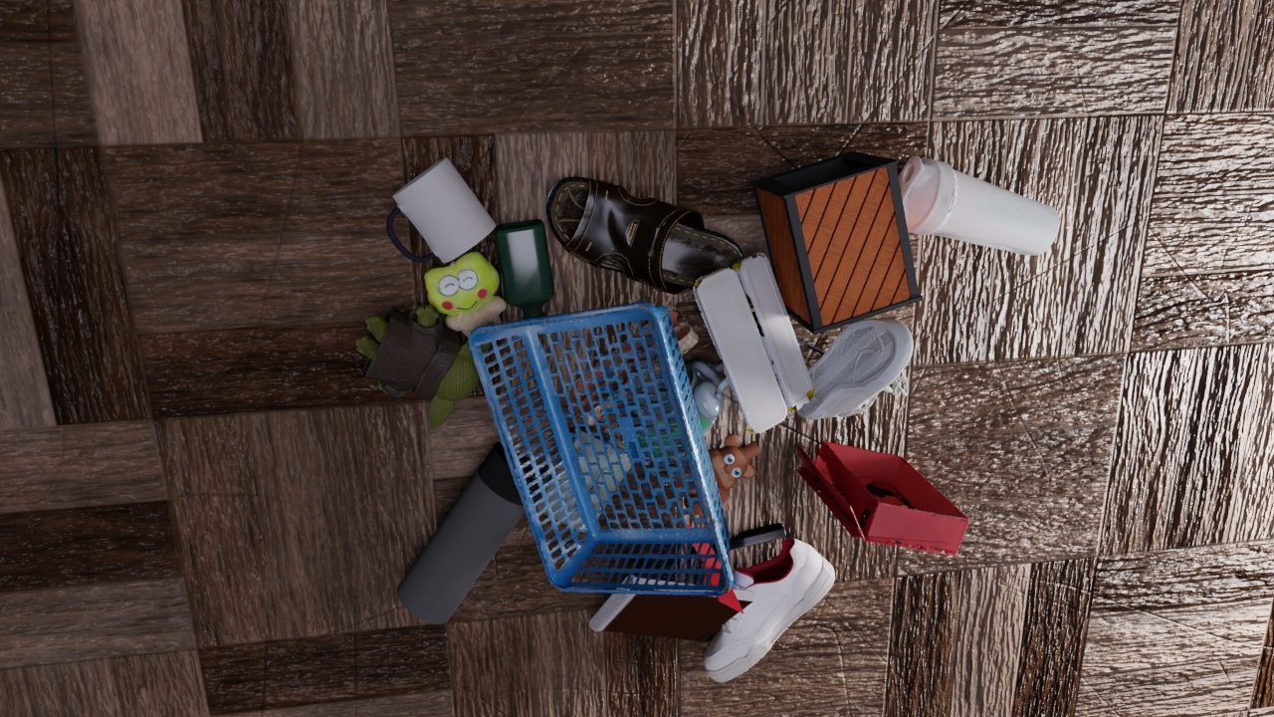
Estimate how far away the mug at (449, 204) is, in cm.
107.5
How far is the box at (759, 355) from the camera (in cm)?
114.7
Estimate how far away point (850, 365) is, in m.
1.244
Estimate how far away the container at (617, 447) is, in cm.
109.3
